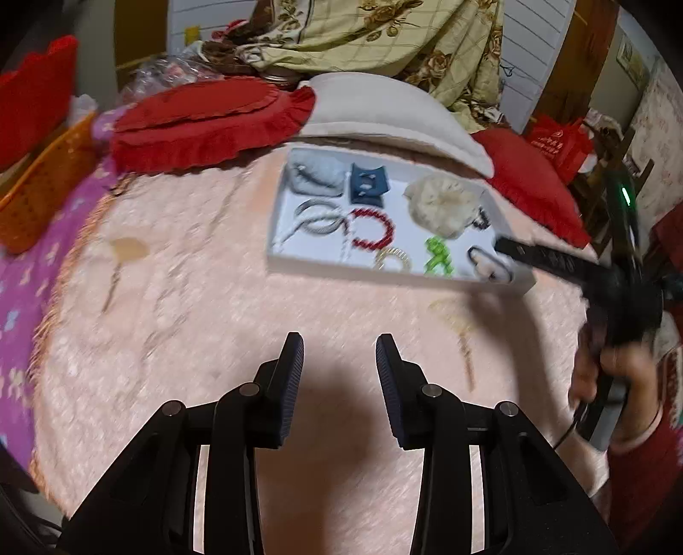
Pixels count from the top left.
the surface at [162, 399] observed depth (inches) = 6.4
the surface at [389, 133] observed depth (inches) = 15.5
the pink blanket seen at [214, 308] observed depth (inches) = 8.6
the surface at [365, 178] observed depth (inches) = 13.2
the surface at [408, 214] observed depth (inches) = 13.5
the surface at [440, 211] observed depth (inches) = 12.4
